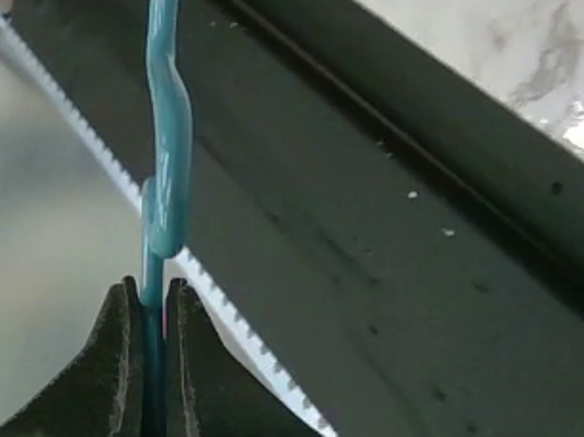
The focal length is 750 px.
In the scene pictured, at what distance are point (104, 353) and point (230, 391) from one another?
22 millimetres

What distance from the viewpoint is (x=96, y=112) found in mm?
437

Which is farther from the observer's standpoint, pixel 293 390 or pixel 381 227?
pixel 293 390

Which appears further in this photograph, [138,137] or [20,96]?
[20,96]

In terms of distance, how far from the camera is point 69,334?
49.4cm

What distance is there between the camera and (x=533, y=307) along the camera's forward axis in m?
0.264

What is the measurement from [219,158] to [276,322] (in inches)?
3.30

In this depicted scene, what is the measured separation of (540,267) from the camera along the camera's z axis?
0.265 m

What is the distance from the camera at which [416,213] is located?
292 mm

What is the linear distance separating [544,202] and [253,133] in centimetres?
13.5

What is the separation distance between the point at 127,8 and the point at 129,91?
4.6cm

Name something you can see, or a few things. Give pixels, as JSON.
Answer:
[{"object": "blue hanger", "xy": [167, 184]}]

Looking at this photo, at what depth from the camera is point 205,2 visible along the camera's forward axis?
0.362 meters

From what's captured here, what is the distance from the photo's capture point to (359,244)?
1.020 feet

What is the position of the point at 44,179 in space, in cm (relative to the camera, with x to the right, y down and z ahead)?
(-17.0, -2.7, 49.8)

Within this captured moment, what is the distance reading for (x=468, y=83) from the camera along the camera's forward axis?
0.276 meters

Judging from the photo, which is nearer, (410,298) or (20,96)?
(410,298)

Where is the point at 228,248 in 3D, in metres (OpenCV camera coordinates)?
(-0.031, 0.014, 0.366)
